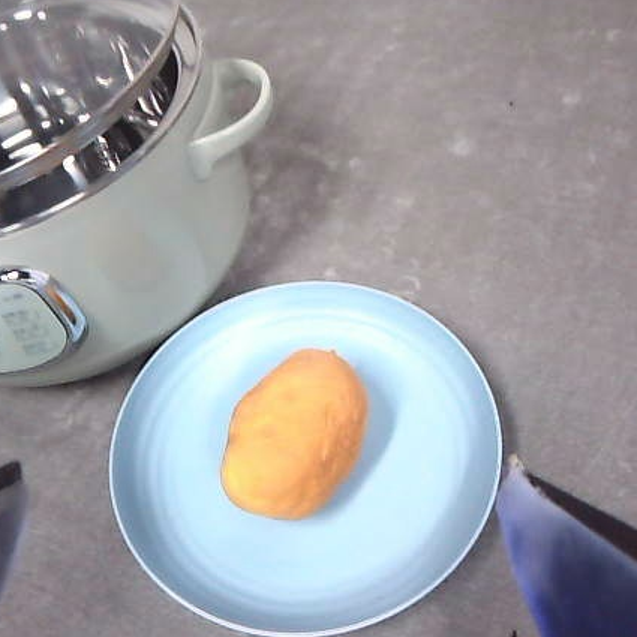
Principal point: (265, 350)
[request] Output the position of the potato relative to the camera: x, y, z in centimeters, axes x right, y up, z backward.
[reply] (1.6, -3.5, -31.1)
